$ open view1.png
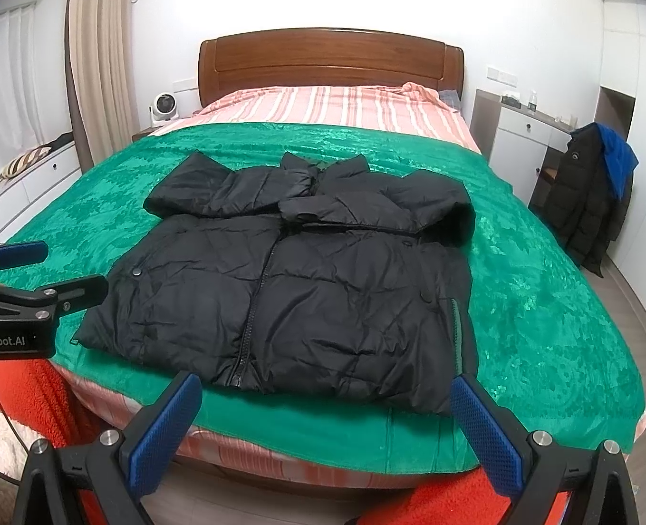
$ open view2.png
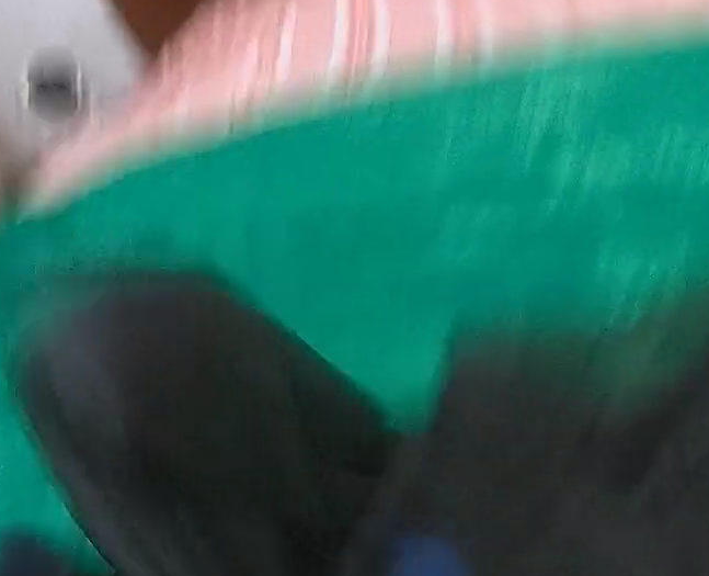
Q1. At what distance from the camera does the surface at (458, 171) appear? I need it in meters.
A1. 0.61 m.

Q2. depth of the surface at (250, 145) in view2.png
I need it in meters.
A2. 0.87 m.

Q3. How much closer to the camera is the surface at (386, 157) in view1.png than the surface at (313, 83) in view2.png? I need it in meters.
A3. 0.22 m.

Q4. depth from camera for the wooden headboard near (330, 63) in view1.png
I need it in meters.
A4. 1.68 m.

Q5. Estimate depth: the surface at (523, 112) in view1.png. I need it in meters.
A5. 1.36 m.

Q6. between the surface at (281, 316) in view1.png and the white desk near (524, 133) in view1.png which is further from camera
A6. The white desk near (524, 133) in view1.png.

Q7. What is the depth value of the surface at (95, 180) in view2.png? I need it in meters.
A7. 1.01 m.

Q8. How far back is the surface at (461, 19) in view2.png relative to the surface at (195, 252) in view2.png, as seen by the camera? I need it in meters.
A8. 0.42 m.

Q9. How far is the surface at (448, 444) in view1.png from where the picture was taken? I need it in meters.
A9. 0.25 m.

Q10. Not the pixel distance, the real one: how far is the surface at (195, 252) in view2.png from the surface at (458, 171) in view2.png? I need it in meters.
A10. 0.27 m.

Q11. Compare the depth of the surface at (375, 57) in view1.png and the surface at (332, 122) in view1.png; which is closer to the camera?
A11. The surface at (332, 122) in view1.png.

